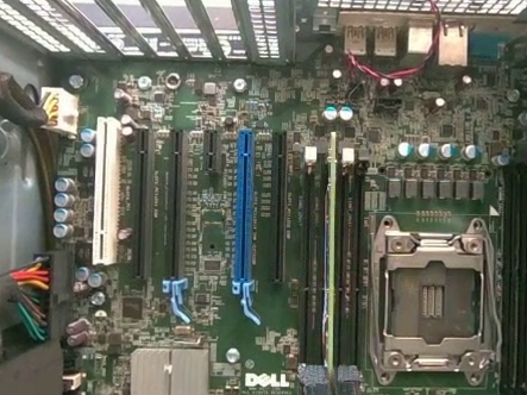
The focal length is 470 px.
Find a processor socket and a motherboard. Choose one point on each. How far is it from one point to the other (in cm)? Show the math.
Processor socket: pixel (431, 298), depth ≈ 28.6 cm
Motherboard: pixel (213, 259), depth ≈ 28.5 cm
Difference across the image ≈ 13.5 cm
Depth difference = 28.6 - 28.5 = 0.1 cm
Straight-line distance = √(difference across the image² + depth difference²) = √(13.5² + 0.1²) = 13.5 cm
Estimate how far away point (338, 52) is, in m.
0.285
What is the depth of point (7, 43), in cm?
24.4
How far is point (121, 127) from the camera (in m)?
0.280
